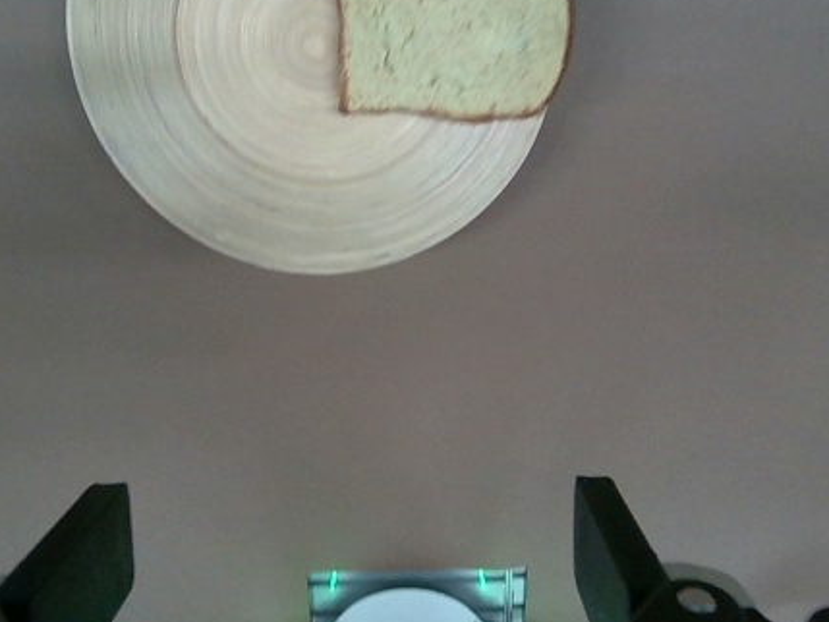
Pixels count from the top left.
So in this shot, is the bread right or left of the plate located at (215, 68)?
Right.
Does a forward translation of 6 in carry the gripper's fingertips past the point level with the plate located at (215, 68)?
Nope.
